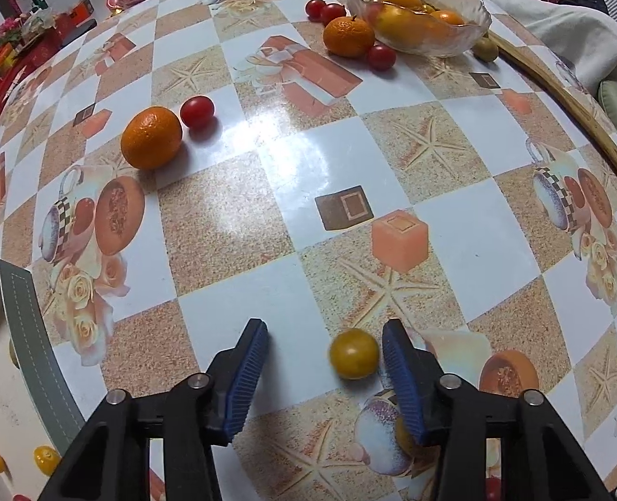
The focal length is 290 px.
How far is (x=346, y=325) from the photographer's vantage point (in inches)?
4.97

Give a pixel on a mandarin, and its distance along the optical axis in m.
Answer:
(152, 138), 0.131 m

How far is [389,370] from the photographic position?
104mm

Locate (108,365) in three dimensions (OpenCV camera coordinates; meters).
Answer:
(-0.111, 0.062, 0.122)

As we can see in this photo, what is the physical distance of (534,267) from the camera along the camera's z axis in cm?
12.9

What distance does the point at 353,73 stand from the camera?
0.566 feet

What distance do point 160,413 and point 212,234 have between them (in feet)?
0.305

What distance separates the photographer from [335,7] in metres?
0.181

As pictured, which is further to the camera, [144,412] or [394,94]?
[394,94]

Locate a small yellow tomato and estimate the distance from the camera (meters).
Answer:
(354, 354), 0.110 meters

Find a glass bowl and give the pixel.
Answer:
(482,19)

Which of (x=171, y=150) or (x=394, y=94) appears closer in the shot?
(x=171, y=150)

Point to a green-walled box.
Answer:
(29, 329)

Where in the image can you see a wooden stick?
[566, 104]

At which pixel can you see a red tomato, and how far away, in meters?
[196, 112], 0.149 meters

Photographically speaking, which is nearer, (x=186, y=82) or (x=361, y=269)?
(x=361, y=269)

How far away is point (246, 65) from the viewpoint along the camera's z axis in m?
0.179

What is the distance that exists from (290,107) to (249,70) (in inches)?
2.15

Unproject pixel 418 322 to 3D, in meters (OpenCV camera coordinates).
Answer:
(0.051, 0.034, 0.125)

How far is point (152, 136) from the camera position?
0.429 ft

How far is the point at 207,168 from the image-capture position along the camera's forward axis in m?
0.153

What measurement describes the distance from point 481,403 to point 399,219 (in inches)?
3.84

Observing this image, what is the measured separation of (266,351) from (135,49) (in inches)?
12.27
